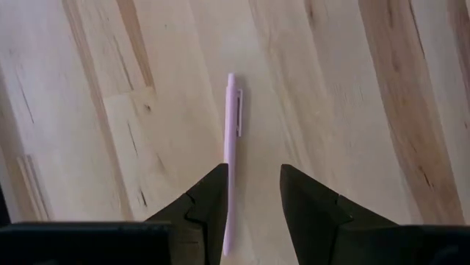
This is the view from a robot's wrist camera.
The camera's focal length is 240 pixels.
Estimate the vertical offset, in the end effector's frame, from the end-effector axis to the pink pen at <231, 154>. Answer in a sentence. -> The gripper should go 2.3 cm down.
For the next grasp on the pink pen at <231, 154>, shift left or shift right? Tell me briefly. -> Hmm, left.
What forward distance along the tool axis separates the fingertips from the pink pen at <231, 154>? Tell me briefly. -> Approx. 7.4 cm.
